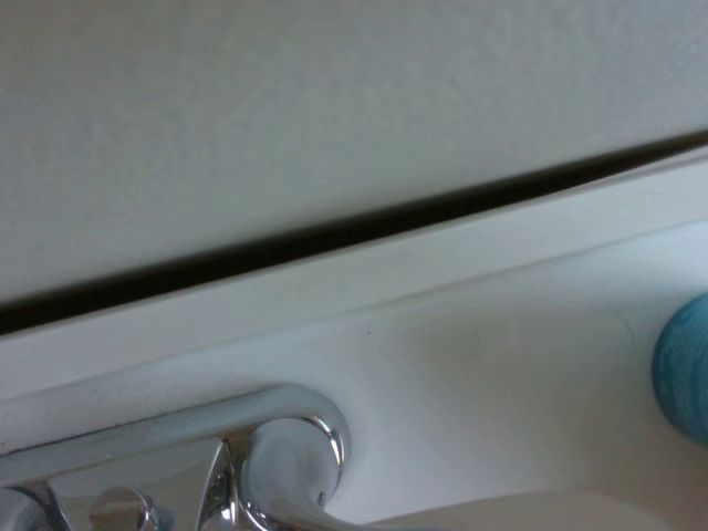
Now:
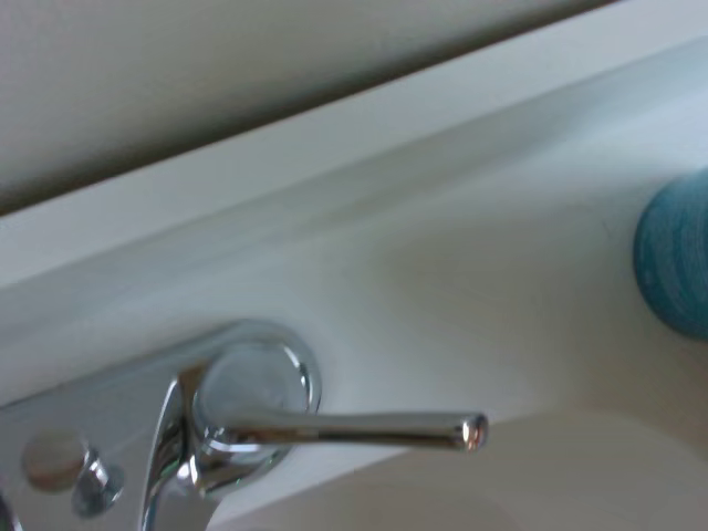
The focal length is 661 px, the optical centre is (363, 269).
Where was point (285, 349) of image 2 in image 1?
[319, 420]
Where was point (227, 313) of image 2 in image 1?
[271, 375]
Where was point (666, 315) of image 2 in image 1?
[674, 425]
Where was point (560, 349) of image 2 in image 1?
[571, 440]
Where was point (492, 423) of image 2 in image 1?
[500, 500]
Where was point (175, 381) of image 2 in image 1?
[221, 440]
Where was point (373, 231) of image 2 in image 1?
[413, 313]
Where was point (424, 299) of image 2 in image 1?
[452, 381]
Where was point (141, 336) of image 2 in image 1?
[192, 388]
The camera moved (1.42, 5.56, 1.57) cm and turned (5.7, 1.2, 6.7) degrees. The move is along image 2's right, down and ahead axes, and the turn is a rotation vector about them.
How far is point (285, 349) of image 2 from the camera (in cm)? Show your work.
In image 1: (319, 420)
Lens distortion: small
With the camera's turn undone = (319, 420) rotated by (-5.7, -1.2, -6.7) degrees = (326, 496)
Disparity in y = 496 − 349 = 147 px
Pixels from centre = 496 − 269 = 227 px
Depth = (focal length × move down − pixels from centre × move ahead) / disparity = (661 × 5.56 − 227 × 1.57) / 147 = (3675.16 − 356.39) / 147 = 3318.77 / 147 = 22.6 cm
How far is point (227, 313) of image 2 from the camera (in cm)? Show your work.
In image 1: (271, 375)
Lens distortion: small
With the camera's turn undone = (271, 375) rotated by (-5.7, -1.2, -6.7) degrees = (272, 455)
Disparity in y = 455 − 313 = 142 px
Pixels from centre = 455 − 269 = 186 px
Depth = (focal length × move down − pixels from centre × move ahead) / disparity = (661 × 5.56 − 186 × 1.57) / 142 = (3675.16 − 292.02) / 142 = 3383.14 / 142 = 23.8 cm
